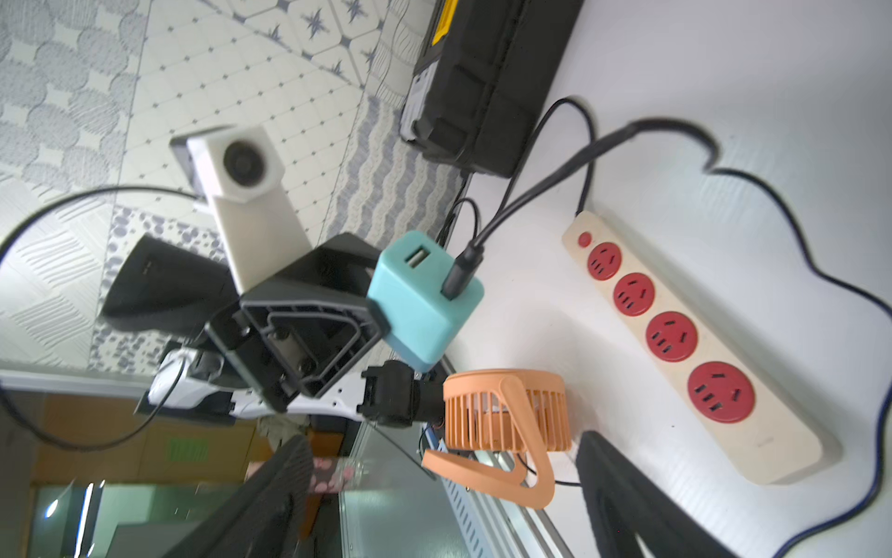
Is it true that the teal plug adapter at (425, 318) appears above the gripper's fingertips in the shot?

Yes.

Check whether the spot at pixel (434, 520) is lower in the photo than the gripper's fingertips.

Yes.

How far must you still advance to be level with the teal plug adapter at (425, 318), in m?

Approx. 0.049 meters.

